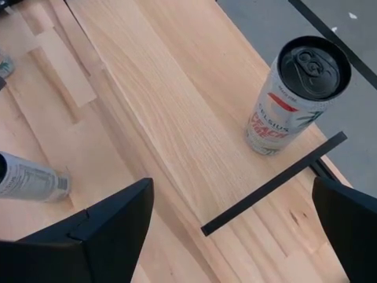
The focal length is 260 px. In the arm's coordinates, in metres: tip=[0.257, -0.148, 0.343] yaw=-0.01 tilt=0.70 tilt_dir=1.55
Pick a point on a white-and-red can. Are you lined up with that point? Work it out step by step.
White-and-red can: at (297, 94)
Where the gripper would land if it went straight down: (220, 216)
Gap right in the picture ≈ 0.048 m
Gap up in the picture ≈ 0.072 m
Picture right, in the arm's axes = (cos(yaw), sin(yaw)) = (cos(-0.01), sin(-0.01)) = (1.000, -0.010)
Picture up, in the arm's axes = (-sin(yaw), cos(yaw)) = (0.010, 1.000)
Move = gap right * picture right + gap up * picture up = 0.048 * (1.000, -0.010) + 0.072 * (0.010, 1.000) = (0.049, 0.072) m
Target = tip + move = (0.257, -0.148) + (0.049, 0.072) = (0.306, -0.076) m
Distance to move = sqrt(0.049^2 + 0.072^2) = 0.087 m
Lined up (within 0.02 m)? 0.087 >= 0.02, so no
